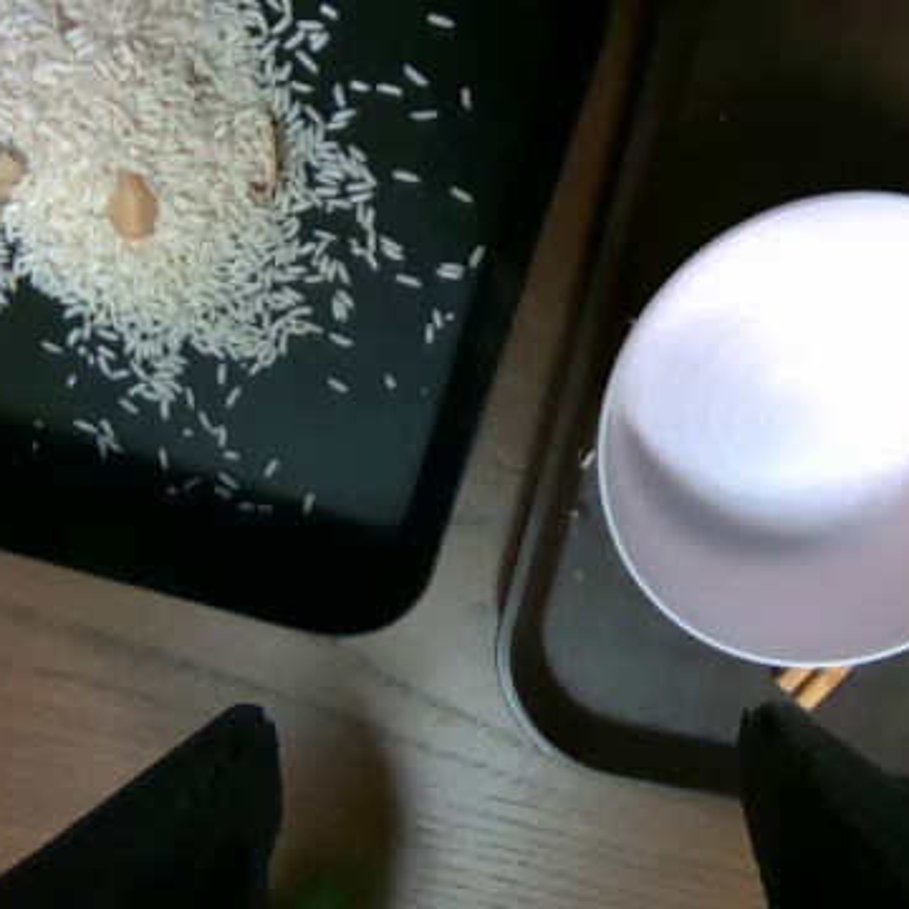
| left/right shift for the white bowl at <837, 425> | 4 inches right |
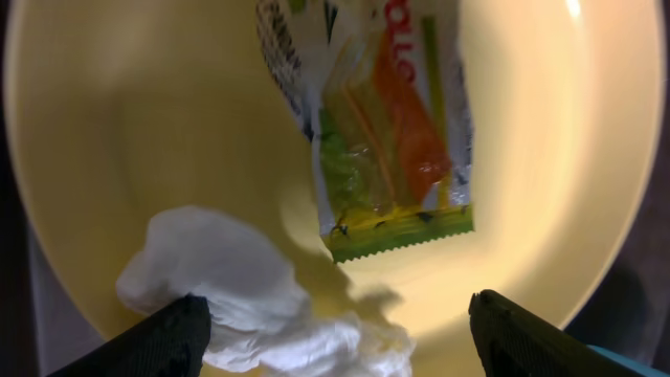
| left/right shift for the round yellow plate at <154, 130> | 2 inches left |
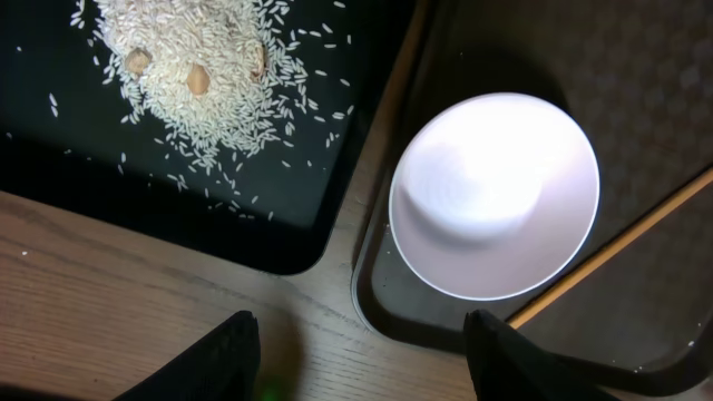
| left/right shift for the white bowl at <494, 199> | 4 inches right |
